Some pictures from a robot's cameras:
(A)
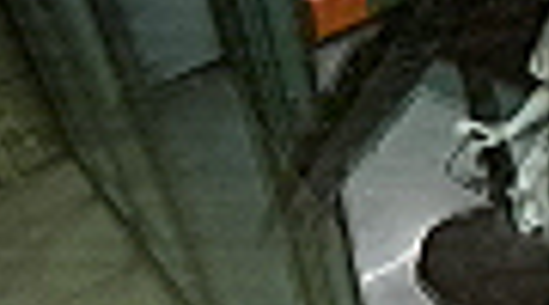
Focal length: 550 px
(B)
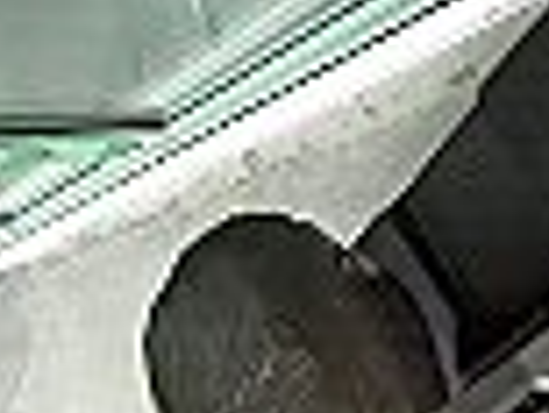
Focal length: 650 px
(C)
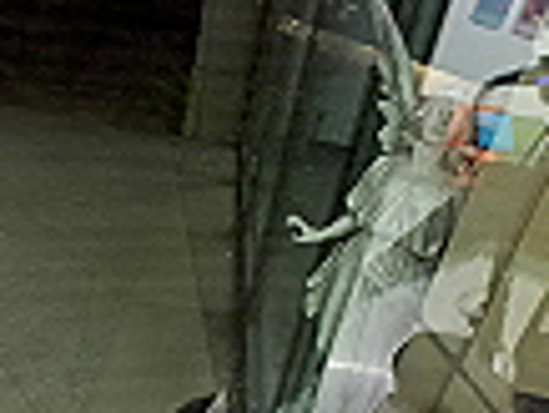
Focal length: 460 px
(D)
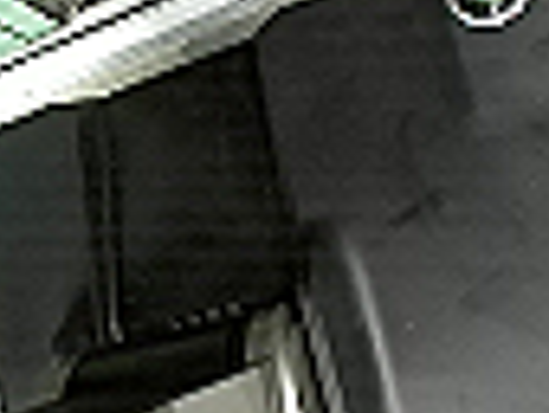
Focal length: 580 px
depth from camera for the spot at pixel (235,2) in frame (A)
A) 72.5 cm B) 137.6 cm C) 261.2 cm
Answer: A
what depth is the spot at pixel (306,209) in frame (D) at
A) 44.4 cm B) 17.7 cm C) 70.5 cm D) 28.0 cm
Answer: A
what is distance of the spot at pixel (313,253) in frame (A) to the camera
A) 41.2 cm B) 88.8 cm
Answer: B
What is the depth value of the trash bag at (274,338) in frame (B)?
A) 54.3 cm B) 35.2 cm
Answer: A
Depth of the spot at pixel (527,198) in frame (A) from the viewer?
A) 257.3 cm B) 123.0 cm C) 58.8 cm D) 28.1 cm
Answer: B
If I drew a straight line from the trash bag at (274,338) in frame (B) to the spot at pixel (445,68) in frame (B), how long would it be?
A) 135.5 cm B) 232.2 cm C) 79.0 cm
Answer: C
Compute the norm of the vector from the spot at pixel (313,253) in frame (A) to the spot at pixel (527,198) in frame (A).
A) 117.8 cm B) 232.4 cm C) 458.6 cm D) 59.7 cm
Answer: D
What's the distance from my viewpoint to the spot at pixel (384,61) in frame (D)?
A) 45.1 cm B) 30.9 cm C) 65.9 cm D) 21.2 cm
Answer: A
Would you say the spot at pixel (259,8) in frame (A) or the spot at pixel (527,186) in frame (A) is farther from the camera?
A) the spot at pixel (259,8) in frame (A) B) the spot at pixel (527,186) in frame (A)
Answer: B
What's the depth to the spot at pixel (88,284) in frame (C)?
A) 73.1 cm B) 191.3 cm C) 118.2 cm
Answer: B
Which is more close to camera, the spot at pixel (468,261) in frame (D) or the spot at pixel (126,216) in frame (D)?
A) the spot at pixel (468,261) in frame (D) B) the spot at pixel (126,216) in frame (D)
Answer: A
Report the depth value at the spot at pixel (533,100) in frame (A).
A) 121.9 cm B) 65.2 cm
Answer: A
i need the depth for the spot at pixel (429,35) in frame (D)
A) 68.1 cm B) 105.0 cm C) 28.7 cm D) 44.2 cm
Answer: D
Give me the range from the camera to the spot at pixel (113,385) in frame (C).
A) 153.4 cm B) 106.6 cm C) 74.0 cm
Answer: A
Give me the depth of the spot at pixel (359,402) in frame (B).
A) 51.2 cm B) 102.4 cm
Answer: A
